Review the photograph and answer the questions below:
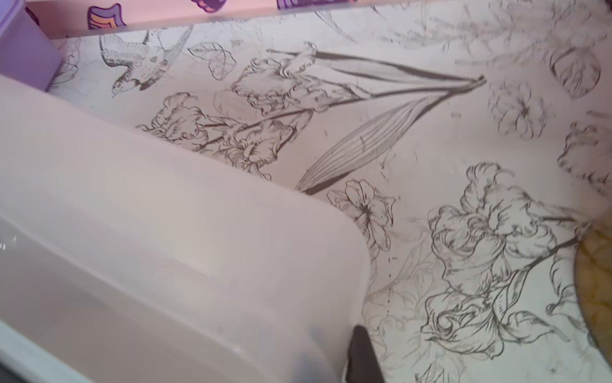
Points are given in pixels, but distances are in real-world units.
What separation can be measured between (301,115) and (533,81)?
229mm

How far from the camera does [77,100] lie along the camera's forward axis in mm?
387

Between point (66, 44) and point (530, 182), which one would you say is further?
point (66, 44)

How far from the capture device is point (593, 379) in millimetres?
223

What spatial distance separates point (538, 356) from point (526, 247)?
6.8cm

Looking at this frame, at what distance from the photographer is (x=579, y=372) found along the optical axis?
0.739ft

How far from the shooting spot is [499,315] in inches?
9.64

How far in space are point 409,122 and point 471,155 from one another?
0.061 meters

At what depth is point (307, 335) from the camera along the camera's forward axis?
0.102m

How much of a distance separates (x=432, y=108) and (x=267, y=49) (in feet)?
0.622

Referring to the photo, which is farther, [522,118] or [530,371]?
[522,118]

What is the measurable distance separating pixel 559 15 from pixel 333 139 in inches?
11.40

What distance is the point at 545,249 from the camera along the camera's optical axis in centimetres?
25.7

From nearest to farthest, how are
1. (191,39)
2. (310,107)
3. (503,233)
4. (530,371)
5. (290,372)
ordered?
(290,372) → (530,371) → (503,233) → (310,107) → (191,39)

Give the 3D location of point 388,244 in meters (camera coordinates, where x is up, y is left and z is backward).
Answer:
(-0.036, -0.065, -0.276)

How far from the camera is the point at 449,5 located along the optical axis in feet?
1.245

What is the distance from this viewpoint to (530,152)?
29.1 centimetres

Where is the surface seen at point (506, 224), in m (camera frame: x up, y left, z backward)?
(-0.023, -0.156, -0.269)

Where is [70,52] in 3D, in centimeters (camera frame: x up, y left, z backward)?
(15.4, 27.5, -42.5)

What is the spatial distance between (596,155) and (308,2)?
0.349m

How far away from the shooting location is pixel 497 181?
28.4 centimetres

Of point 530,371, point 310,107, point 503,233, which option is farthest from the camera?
point 310,107

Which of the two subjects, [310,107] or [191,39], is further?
[191,39]
